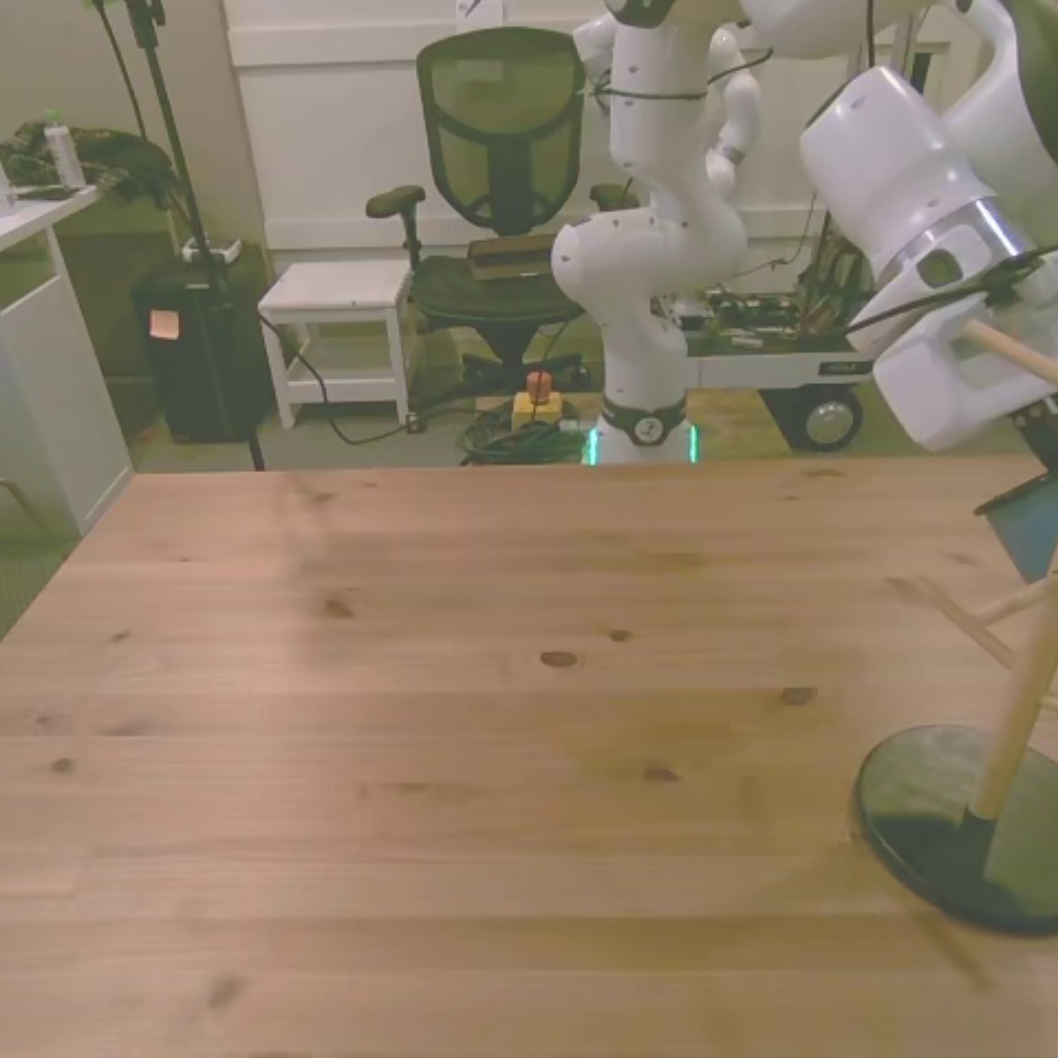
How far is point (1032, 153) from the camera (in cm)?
57.1
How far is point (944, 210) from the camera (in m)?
0.539
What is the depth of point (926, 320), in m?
0.511
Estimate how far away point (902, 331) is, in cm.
51.7
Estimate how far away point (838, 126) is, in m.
0.574
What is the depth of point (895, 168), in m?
0.553
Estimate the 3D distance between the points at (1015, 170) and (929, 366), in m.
0.192
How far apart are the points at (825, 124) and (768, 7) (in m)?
0.203
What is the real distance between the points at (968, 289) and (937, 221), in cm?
5.0
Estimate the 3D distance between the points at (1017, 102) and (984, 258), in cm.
12.9
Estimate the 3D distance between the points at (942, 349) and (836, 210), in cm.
14.1
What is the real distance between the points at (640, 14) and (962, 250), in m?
0.465
